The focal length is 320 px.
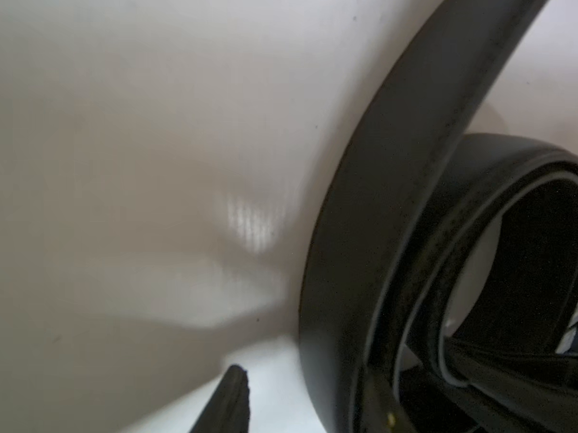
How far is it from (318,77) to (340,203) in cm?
3.3

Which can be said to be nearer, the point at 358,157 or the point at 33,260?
the point at 33,260

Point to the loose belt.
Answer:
(416,164)

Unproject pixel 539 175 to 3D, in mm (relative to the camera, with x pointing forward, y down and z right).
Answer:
(96, -12, 79)

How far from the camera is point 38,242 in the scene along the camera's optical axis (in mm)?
67

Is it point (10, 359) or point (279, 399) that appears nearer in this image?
point (10, 359)

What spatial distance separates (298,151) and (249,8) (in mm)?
34

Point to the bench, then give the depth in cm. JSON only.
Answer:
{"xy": [43, 138], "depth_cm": 6.1}

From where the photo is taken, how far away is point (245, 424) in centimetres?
9.4

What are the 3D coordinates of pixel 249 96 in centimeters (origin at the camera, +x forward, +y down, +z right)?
(7.5, -2.7, -0.9)

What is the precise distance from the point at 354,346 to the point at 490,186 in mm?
56

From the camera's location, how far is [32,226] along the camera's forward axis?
2.59 inches

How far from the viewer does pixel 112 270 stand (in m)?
0.076

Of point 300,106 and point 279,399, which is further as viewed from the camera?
point 279,399

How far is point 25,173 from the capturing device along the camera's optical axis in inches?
2.44

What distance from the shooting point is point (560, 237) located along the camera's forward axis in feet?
0.468

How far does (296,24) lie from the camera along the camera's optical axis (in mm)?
73

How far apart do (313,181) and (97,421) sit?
0.082 m

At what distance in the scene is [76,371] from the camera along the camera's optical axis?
0.265ft
